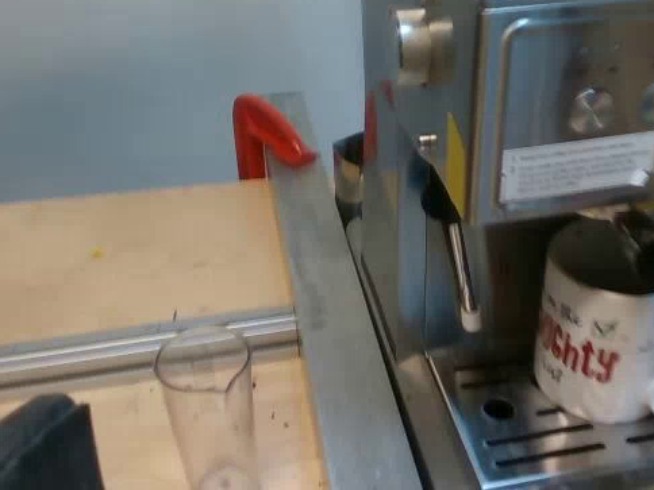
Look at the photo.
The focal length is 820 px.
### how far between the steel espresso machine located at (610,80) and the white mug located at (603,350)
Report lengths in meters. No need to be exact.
0.18

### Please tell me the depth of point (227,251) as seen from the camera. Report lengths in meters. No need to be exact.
0.71

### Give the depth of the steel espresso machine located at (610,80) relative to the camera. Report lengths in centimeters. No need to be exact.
32

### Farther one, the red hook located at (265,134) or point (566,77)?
red hook located at (265,134)

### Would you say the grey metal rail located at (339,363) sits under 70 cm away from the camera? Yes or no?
yes

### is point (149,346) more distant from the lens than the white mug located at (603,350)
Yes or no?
yes

